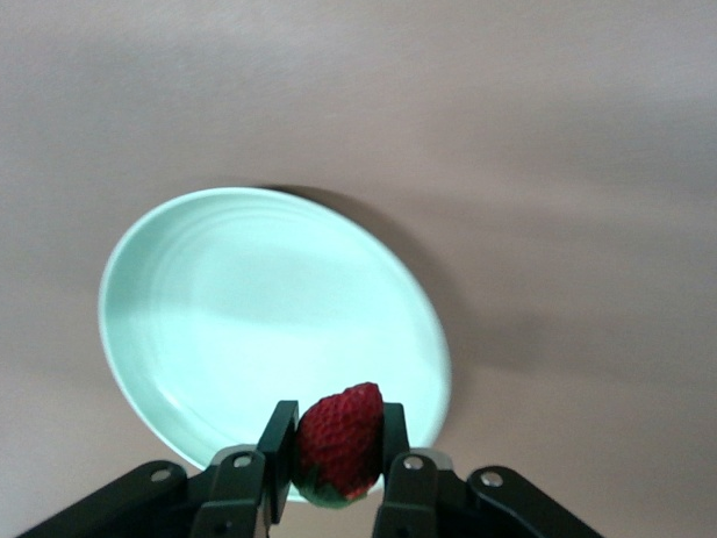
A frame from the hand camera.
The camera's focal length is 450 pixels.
Input: How much distance lies between the red strawberry at pixel (338,440) and the spot at pixel (528,20), point to point in mm? (Use "unknown" if it's out of view.)
Output: 176
Input: Do you see a pale mint-green plate anywhere? Yes or no?
Output: yes
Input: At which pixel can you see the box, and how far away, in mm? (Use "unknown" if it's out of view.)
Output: unknown
